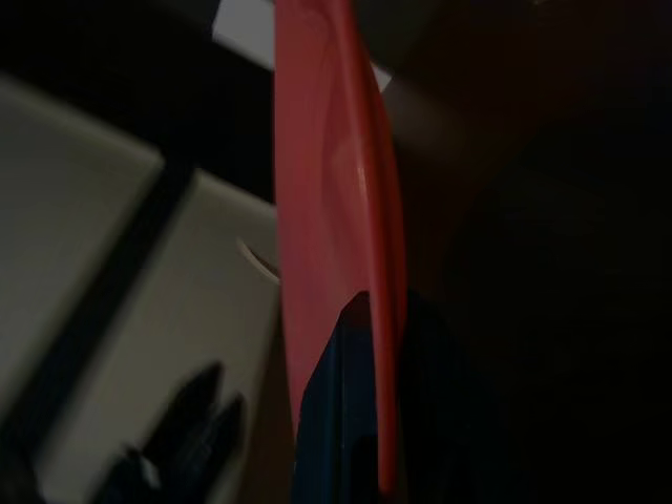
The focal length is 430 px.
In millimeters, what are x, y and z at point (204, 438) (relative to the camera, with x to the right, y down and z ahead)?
(-86, 124, 276)

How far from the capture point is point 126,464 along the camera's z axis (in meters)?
0.27

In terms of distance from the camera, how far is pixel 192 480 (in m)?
0.26

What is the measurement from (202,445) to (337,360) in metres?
0.24

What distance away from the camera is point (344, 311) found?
0.09m

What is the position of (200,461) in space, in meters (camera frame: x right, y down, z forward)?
(-0.086, 0.135, 0.267)

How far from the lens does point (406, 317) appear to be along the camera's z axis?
86 mm

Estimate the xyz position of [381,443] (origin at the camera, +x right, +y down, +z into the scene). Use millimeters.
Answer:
(7, 31, 67)

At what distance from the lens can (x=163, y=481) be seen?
0.26 metres

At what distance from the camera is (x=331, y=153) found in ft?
0.50

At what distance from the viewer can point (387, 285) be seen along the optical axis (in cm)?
7.3

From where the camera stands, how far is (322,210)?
0.17 meters

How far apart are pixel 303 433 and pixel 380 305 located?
25 millimetres

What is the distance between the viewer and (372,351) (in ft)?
0.25

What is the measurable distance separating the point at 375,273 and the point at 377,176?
0.02 meters

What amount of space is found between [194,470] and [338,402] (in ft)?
0.80

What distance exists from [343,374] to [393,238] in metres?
0.03
